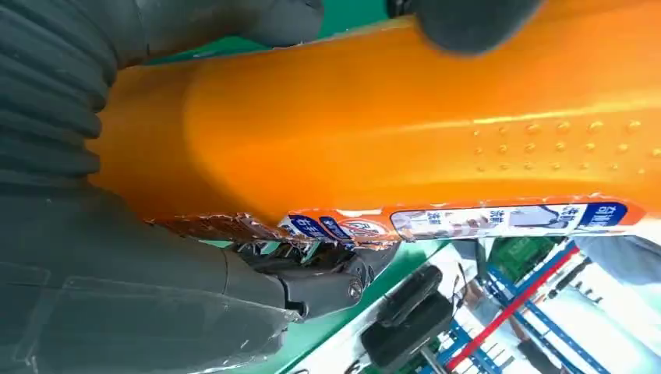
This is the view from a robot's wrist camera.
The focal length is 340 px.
Camera distance of pixel (x=629, y=267)? [mm] Reply in plain English.
Answer:
I'd say 757 millimeters.
Quick one: depth of pixel (x=627, y=269)? [mm] Reply in plain English.
Answer:
Maybe 762 millimeters.
Judging from the image, how far is pixel (x=627, y=269) from pixel (x=397, y=353)? [mm] Reply in plain English.
Answer:
Roughly 571 millimeters in a straight line.
Say how far pixel (x=630, y=281) is from pixel (x=606, y=260). [mm] Reply in plain English.
Answer:
About 65 millimeters, straight-line.
Looking at this photo, what's the depth of pixel (x=630, y=281)? [mm] Reply in plain English.
Answer:
765 millimeters.
What distance is pixel (x=606, y=260) from the camera at? [mm] Reply in plain English.
Answer:
I'd say 778 millimeters.
Camera distance of pixel (x=428, y=308)? [mm] Reply in plain English.
Answer:
Roughly 877 millimeters from the viewpoint.
